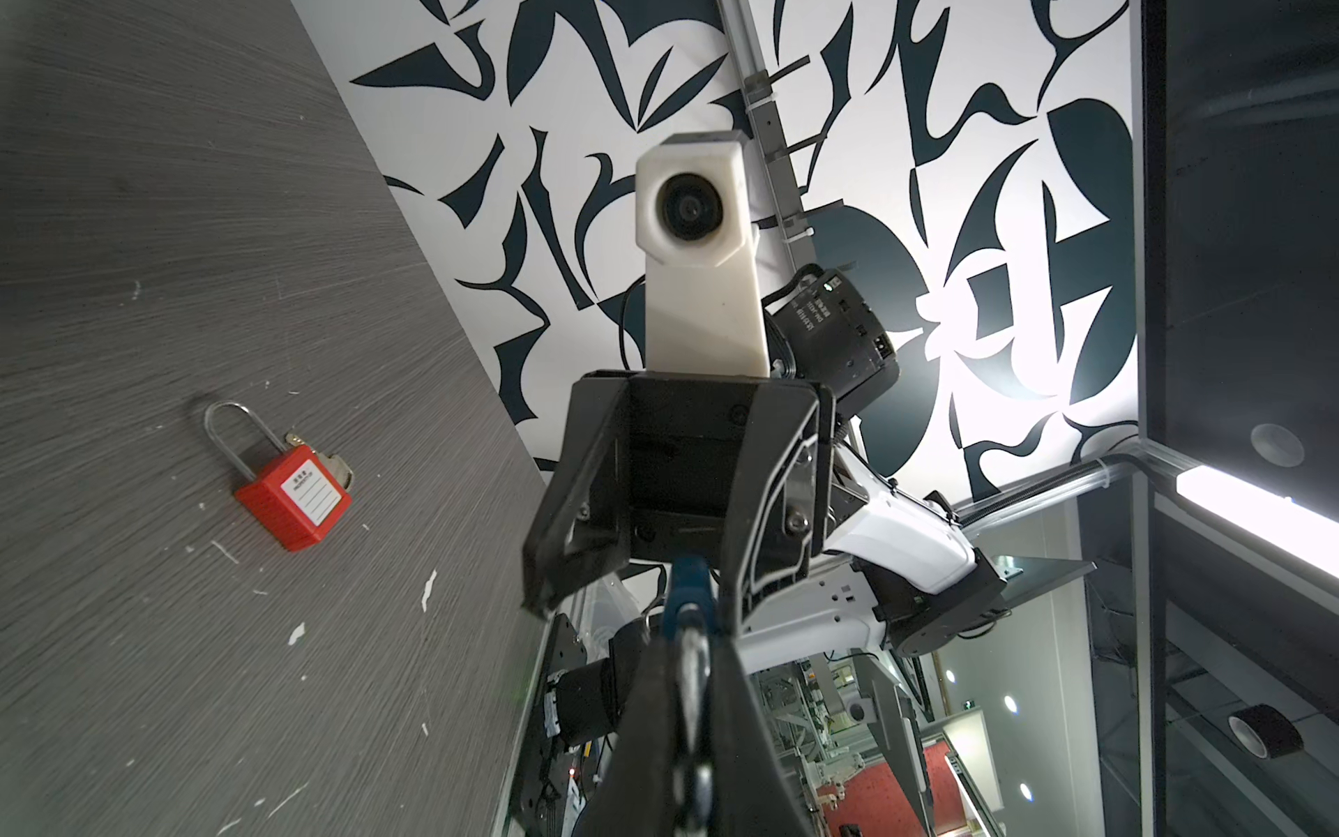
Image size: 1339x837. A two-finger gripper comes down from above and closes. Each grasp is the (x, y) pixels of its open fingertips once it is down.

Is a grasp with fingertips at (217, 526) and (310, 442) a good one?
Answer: Yes

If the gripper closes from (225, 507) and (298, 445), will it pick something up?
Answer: Yes

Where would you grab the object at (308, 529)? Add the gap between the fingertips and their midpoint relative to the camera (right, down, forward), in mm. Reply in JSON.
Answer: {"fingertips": [[259, 562], [294, 428]], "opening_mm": 84, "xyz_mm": [-241, 49, 276]}

